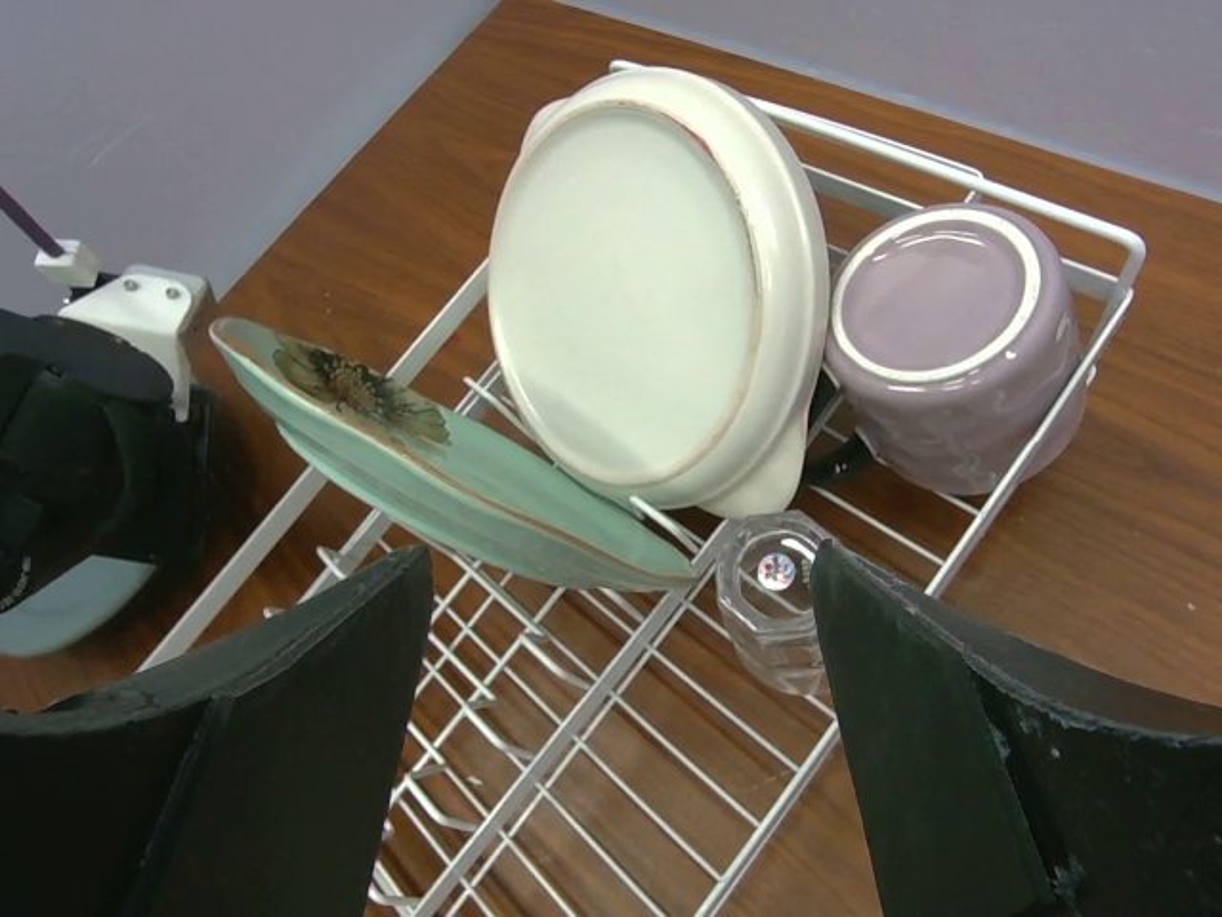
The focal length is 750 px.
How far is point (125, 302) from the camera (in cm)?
36.3
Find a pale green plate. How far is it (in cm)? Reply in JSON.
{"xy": [472, 505], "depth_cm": 20.2}
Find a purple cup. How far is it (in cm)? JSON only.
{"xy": [951, 354], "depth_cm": 25.2}
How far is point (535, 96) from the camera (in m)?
0.597
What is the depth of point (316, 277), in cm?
59.5
